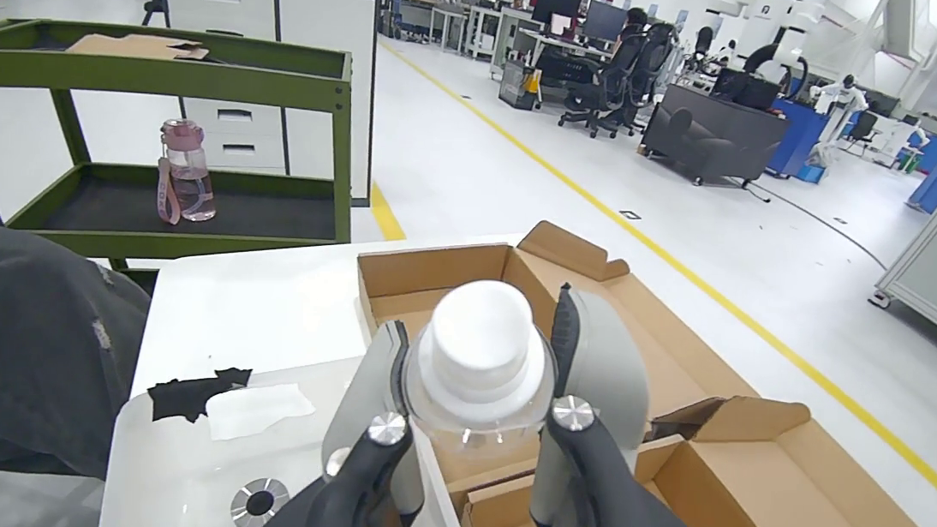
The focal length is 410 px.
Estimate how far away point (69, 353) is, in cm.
42.9
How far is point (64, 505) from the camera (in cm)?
78.5
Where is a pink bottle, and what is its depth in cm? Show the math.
Location: (187, 197)
Edge pixels: (178, 119), (187, 219)
Apparent size = sqrt((187 - 178)**2 + (219 - 119)**2) = 100 px
Actual size ~ 21.9 cm
Distance from the camera = focal length * actual size / apparent size = 410 * 21.9 / 100 = 89.8 cm
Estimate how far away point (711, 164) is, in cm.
325.2
